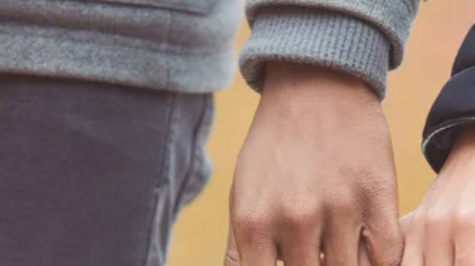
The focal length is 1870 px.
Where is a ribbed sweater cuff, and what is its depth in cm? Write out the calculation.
Location: (316, 45)
Edges: (249, 37), (389, 52)
Apparent size = sqrt((389 - 249)**2 + (52 - 37)**2) = 141 px
Physical size ~ 9.0 cm
Depth = focal length * physical size / apparent size = 1870 * 9.0 / 141 = 119.4 cm
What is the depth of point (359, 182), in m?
1.175
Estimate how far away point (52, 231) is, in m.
1.229
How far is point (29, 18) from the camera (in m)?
1.213
